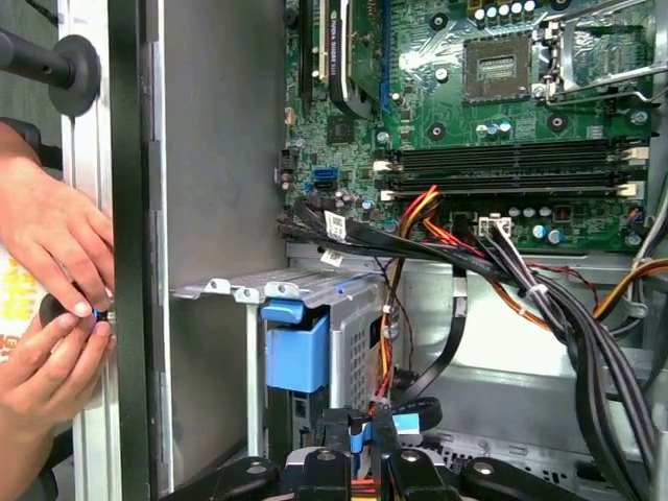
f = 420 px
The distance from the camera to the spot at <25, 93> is 153 cm.
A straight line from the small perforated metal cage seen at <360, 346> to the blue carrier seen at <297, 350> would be 5 cm long.
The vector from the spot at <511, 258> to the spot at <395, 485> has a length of 15 cm.
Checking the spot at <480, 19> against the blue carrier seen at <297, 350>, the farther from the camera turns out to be the spot at <480, 19>.
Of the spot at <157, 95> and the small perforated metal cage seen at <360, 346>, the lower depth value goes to the spot at <157, 95>.
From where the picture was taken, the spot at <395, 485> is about 10 cm away.
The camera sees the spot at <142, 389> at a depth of 19 cm.
